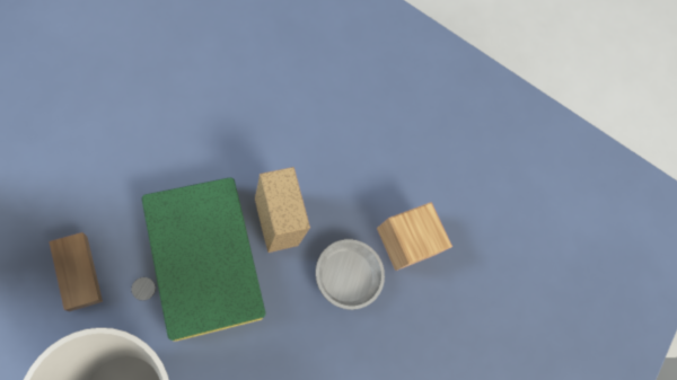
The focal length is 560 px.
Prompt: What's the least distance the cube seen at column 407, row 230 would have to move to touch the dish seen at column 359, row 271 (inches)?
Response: 0.5 in

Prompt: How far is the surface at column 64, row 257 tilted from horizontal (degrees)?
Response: 0 deg

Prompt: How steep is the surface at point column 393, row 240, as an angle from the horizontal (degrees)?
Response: 89 deg

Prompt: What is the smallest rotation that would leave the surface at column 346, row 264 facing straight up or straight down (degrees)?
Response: 0 deg

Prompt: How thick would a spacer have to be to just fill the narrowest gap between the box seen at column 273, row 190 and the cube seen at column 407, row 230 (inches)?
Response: 2.8 in

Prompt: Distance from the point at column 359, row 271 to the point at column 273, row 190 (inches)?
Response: 4.4 in

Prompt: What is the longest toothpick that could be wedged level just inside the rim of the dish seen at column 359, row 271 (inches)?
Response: 2.0 in

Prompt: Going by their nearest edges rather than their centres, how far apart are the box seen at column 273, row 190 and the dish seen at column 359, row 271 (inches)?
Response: 0.8 in

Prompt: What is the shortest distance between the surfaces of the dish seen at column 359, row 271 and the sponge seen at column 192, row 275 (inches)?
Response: 1.8 in

